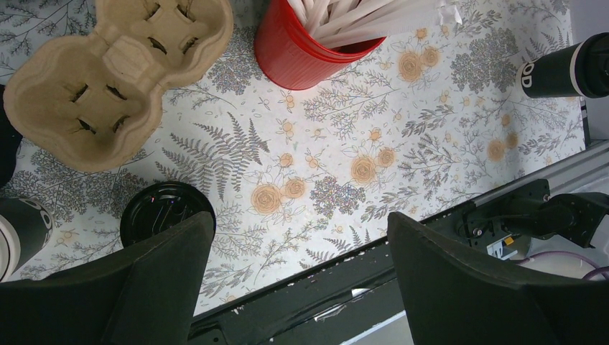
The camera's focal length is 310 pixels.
How far must the fingertips go to be at the black lid at column 170, row 201? Roughly is fine. Answer: approx. 0.22 meters
fingertips to the cup at column 26, row 219, forward component along the gripper's pointing direction only? Roughly is fine. Answer: approx. 0.07 meters
Does the cup at column 26, row 219 appear on the left or right relative to the tool tip? Answer: left
